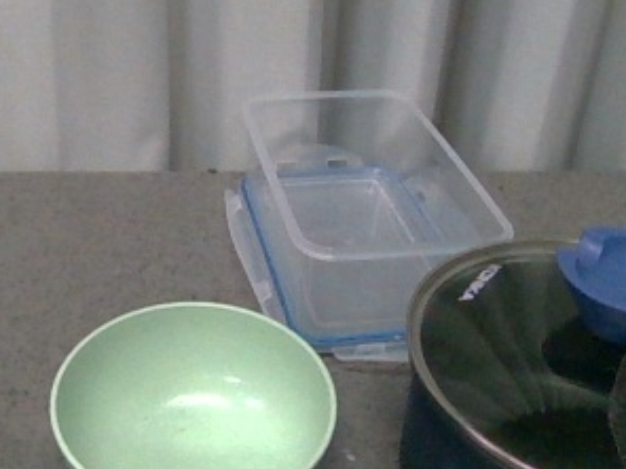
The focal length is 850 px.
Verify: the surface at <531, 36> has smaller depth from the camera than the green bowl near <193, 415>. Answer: No
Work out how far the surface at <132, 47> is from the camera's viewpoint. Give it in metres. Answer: Approx. 0.621 m
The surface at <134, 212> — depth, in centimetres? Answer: Approx. 63.0 cm
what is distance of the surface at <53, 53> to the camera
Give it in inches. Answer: Approx. 23.9 in
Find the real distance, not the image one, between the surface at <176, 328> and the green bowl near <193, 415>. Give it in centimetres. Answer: Approx. 4.6 cm
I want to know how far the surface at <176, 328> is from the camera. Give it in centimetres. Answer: Approx. 44.9 cm
